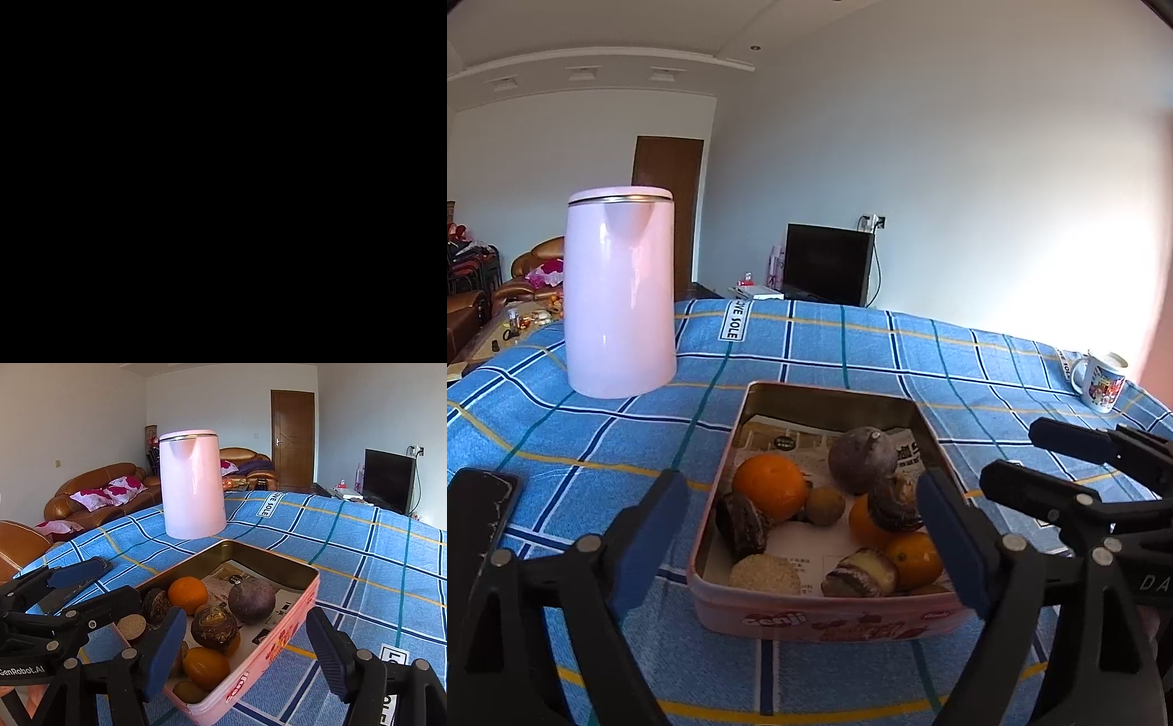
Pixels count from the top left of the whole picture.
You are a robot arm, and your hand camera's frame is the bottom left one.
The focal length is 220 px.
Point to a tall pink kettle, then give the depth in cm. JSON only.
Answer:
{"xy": [191, 485], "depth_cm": 40.2}

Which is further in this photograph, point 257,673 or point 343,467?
point 343,467

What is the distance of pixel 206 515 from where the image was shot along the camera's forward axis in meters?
0.432

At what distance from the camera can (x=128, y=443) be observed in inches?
135.56

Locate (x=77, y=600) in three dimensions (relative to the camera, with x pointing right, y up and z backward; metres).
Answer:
(-0.232, -0.083, -0.275)

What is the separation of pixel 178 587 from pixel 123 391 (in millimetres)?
4336

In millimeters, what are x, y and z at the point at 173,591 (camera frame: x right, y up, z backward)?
(-57, -53, -236)

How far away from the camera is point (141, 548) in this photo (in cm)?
42.0

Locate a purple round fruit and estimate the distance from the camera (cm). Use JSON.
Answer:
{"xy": [251, 600], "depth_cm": 20.5}

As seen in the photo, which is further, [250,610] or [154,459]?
[154,459]

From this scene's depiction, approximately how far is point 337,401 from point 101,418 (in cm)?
369.3

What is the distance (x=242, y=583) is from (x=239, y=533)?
0.770 ft

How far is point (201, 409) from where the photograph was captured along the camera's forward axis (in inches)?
144.63

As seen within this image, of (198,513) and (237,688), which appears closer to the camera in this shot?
(237,688)

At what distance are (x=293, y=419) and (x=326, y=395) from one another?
885mm

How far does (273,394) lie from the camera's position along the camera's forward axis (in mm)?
3440

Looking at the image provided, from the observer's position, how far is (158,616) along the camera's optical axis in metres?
0.217

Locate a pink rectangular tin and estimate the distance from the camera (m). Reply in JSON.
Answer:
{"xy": [271, 649], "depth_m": 0.164}

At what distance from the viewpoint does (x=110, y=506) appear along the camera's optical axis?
1.995m

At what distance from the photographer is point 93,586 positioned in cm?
30.8
